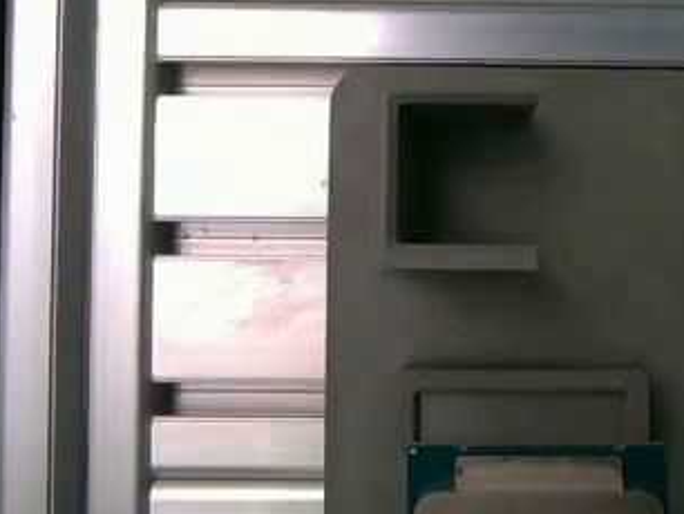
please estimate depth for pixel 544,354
21.1 cm
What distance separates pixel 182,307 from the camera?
22.9 cm
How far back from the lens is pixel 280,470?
22.7 cm
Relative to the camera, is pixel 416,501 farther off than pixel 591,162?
no
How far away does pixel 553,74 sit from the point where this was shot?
20.9 cm
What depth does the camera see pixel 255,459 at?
22.8 cm
